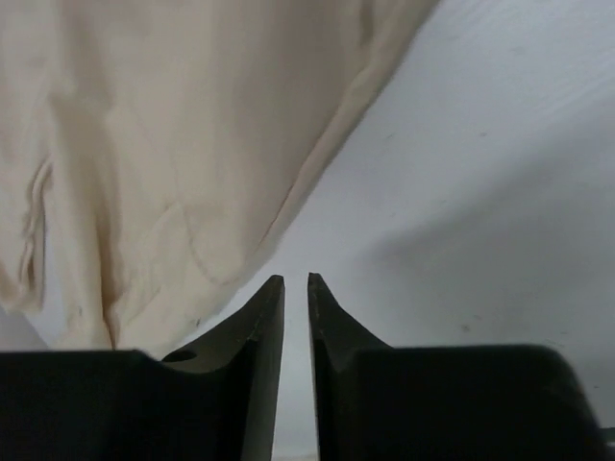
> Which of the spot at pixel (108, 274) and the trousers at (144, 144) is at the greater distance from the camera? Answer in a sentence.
The farther one is the spot at pixel (108, 274).
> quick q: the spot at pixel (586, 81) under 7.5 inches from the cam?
Yes.
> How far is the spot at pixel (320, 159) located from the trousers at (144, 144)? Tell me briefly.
Around 5.8 inches, point to point.
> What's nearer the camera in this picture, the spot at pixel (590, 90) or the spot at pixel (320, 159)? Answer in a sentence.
The spot at pixel (590, 90) is in front.
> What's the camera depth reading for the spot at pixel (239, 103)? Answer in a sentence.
That's 8.4 inches.
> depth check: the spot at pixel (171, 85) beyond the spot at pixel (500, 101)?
Yes.
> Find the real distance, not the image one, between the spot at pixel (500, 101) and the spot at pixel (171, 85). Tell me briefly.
Just about 7.3 inches.
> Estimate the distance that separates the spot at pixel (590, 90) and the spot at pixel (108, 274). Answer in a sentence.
My estimate is 15.9 inches.
